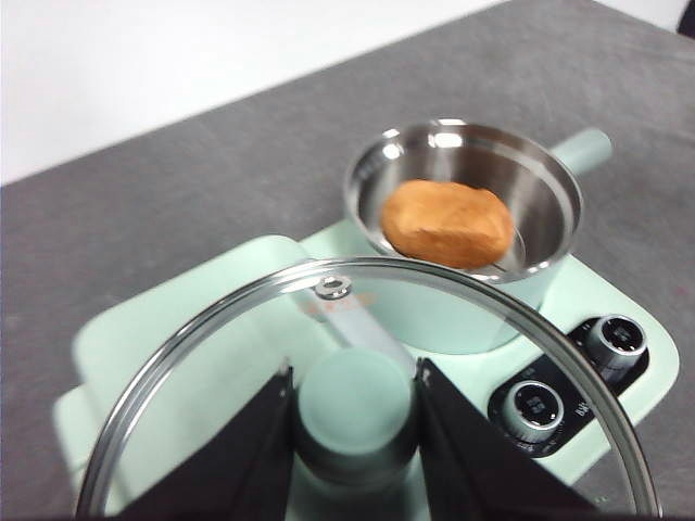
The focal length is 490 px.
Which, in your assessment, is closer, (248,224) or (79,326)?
(79,326)

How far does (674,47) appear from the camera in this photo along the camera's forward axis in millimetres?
748

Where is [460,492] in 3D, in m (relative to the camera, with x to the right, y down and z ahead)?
(0.017, 0.038, 0.082)

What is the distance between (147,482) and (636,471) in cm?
14.3

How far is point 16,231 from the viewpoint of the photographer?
1.637ft

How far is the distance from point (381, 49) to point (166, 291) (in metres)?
0.55

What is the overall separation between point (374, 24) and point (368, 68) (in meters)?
0.07

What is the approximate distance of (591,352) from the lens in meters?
0.34

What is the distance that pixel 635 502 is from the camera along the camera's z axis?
13.4cm

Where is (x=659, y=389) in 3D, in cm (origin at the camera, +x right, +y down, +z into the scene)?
(20.4, 8.6, 33.3)

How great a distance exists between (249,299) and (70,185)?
466mm

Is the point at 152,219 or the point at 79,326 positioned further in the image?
the point at 152,219

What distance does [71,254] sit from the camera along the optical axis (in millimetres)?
479

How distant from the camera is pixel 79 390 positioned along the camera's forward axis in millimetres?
305

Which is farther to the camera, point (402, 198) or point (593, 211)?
point (593, 211)

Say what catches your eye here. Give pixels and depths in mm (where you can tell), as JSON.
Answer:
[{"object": "small mint-green steamer", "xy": [451, 315], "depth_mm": 311}, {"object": "glass lid", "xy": [358, 381]}, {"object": "orange-brown potato", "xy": [449, 221], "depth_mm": 321}]

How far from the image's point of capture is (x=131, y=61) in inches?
21.64

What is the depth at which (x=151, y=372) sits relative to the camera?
6.38 inches
